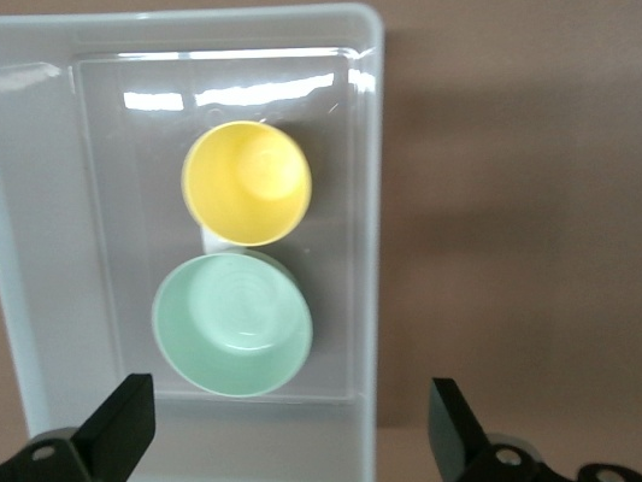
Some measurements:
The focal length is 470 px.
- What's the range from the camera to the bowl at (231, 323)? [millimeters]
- 405 millimeters
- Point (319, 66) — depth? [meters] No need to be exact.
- 0.34 meters
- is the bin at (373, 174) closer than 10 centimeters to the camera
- no
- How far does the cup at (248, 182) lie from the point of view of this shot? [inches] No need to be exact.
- 14 inches
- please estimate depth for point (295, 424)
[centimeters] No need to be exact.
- 40 centimeters
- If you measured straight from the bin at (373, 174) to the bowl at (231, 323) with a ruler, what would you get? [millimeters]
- 208 millimeters
